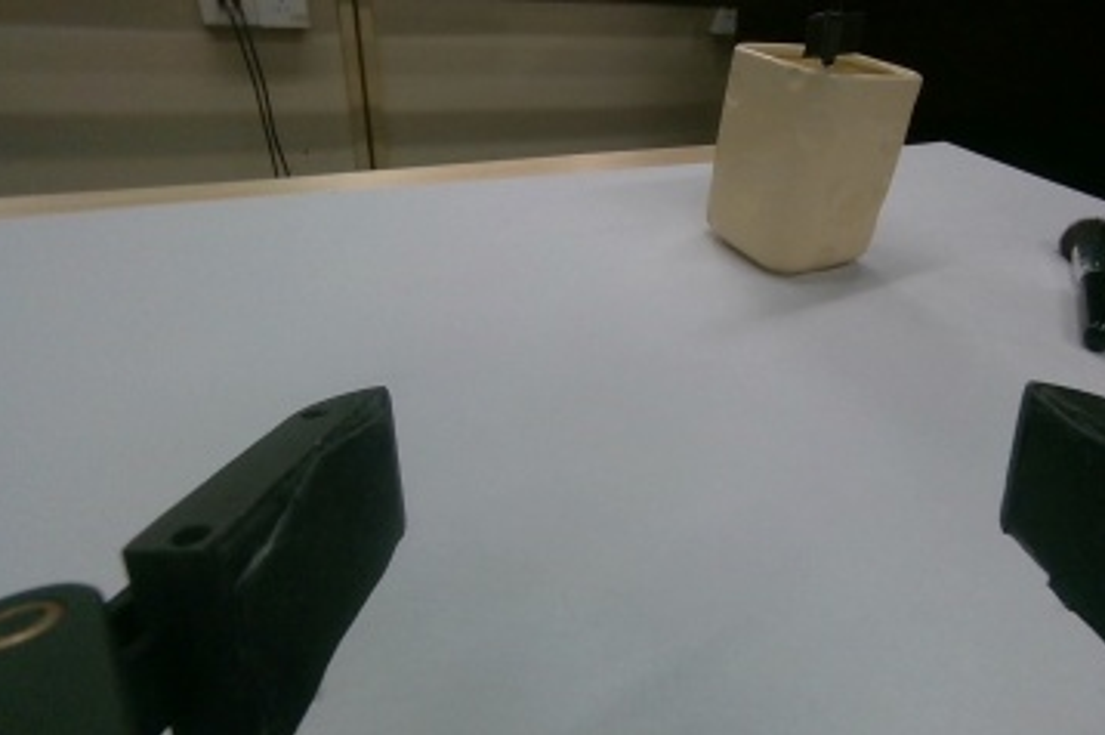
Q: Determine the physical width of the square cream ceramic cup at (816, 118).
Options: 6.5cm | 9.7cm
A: 9.7cm
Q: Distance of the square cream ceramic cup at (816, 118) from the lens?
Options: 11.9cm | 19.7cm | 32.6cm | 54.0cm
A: 32.6cm
